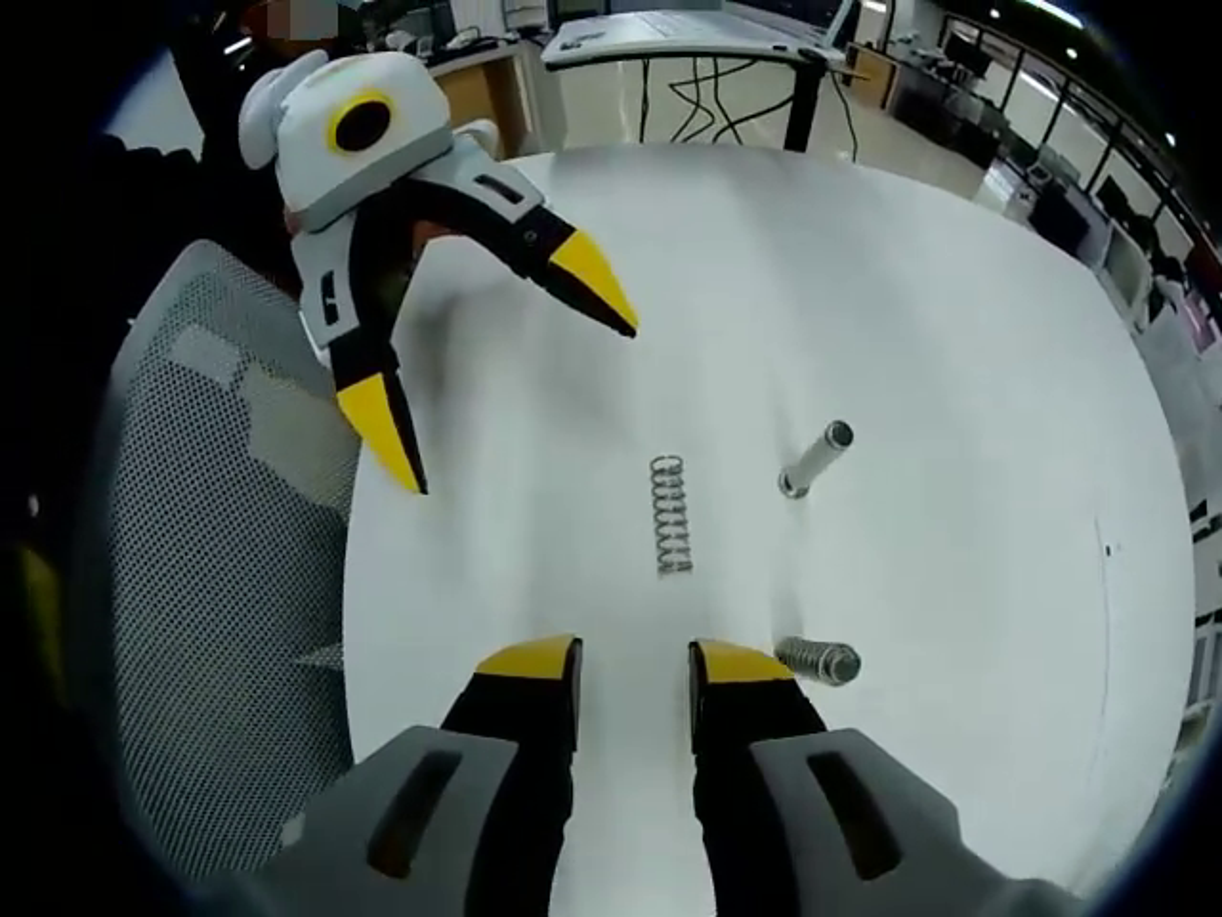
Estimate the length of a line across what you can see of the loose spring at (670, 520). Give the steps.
Actual size: about 5.8 cm
Edges: (665, 455), (675, 573)
Size in the image = sqrt((675 - 665)^2 + (573 - 455)^2) = 118 px
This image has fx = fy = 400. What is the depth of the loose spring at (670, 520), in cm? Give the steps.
Distance from the camera = focal length * actual size / size in the image = 400 * 5.8 / 118 = 19.7 cm
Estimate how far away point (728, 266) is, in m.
0.250
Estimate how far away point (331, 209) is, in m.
0.107
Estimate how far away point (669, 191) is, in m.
0.292
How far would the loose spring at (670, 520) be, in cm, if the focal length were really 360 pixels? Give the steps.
Distance from the camera = focal length * actual size / size in the image = 360 * 5.8 / 118 = 17.7 cm
